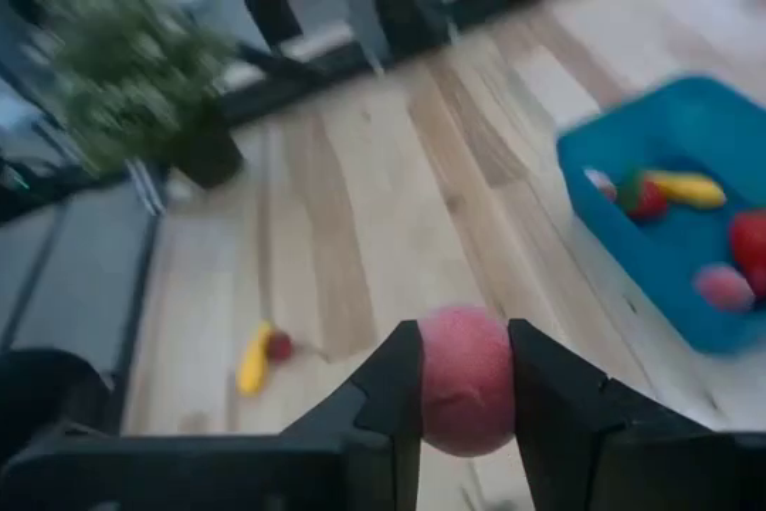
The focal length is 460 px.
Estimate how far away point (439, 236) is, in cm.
40.8
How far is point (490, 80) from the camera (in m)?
0.526
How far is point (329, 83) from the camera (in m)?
0.619
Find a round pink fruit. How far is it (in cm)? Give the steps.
Pixel: (463, 376)
Edge pixels: (465, 306), (470, 455)
Size in the image = sqrt((470 - 465)**2 + (455 - 306)**2) = 149 px
Real size ~ 3.1 cm
Depth = focal length * real size / size in the image = 460 * 3.1 / 149 = 9.6 cm
